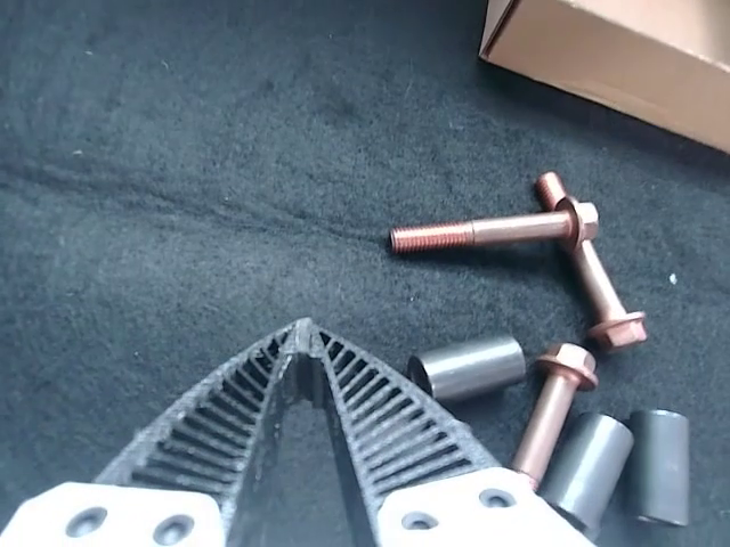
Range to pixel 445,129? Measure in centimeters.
21 centimeters.
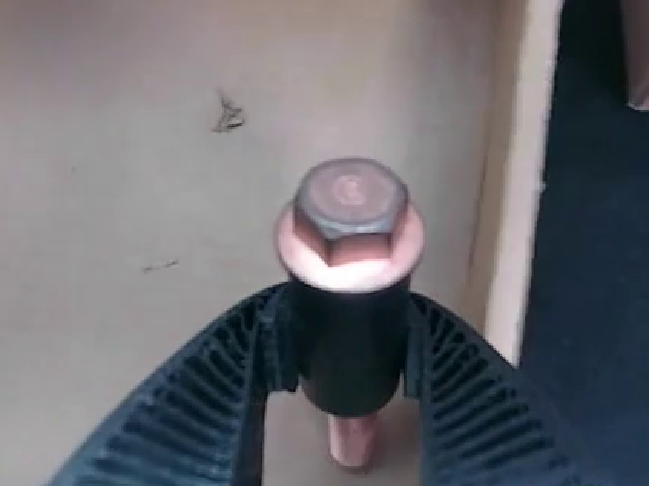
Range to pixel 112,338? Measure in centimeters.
18 centimeters.
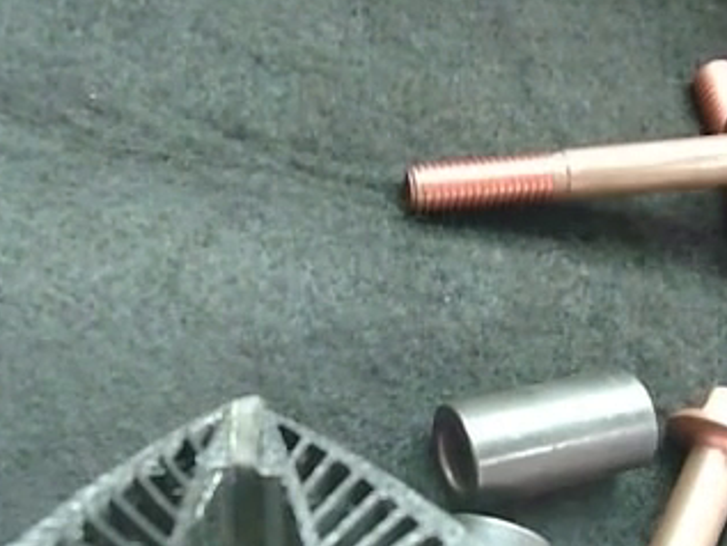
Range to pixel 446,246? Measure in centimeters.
19 centimeters.
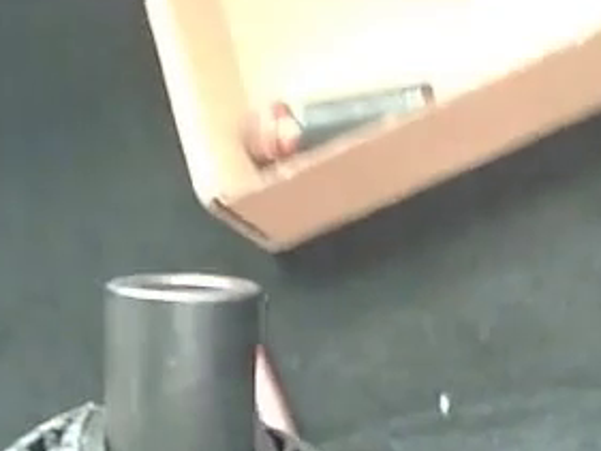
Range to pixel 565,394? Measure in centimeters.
25 centimeters.
